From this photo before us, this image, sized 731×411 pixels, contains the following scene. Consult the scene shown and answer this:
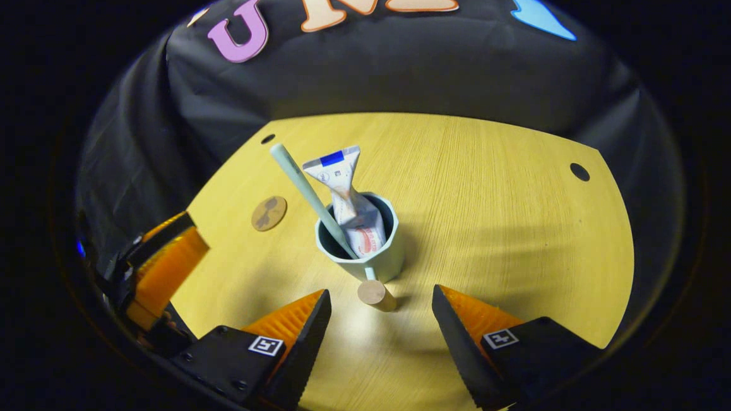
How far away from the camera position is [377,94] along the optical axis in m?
0.430

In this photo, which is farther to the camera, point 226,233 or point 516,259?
point 226,233

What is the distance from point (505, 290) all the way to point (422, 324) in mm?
111

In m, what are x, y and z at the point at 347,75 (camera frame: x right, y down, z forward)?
(-0.051, -0.365, 0.401)

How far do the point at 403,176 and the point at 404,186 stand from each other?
1.03 inches

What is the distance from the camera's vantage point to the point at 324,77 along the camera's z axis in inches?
16.51

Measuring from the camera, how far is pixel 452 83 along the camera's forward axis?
0.334 m

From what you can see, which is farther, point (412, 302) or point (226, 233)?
point (226, 233)

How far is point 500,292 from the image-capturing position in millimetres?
178

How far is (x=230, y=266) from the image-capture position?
30.8 cm

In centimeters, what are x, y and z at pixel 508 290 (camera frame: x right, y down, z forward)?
(16.9, 11.6, 17.6)

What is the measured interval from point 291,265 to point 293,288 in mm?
42

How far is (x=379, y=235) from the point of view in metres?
0.176

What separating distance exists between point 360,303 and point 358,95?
0.513 meters

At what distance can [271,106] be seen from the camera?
530 millimetres

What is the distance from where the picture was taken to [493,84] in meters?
0.289

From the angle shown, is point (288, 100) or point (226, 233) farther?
point (288, 100)

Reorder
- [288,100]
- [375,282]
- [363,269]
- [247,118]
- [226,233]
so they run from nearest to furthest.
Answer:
[375,282]
[363,269]
[226,233]
[288,100]
[247,118]

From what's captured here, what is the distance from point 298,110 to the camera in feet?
1.780

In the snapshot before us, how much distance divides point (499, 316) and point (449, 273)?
13.9 cm

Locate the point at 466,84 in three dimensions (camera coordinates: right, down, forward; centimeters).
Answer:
(21.3, -30.0, 31.9)

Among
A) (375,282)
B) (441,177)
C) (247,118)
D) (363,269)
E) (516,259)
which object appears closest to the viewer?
(375,282)

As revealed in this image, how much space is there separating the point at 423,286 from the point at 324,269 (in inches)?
5.31
